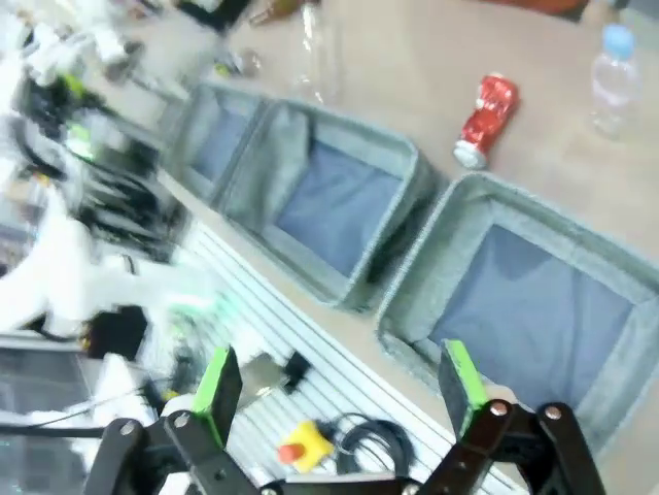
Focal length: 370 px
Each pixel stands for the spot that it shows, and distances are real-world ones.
Going straight from pixel (x=288, y=374) to pixel (x=313, y=309) covers 24.4 centimeters.
Pixel (x=288, y=374) has a depth from the camera of 73.3 centimeters.
The depth of pixel (x=459, y=373) is 11.2 centimeters.
As the crow flies, pixel (x=371, y=388) to pixel (x=465, y=119) is 47.0 centimeters.
Measured from the camera, pixel (x=465, y=119) is 48.0 centimeters away.
Pixel (x=406, y=473) sits 52.0 centimeters from the camera.
Pixel (x=371, y=388) appears at a camera distance of 63.2 centimeters.
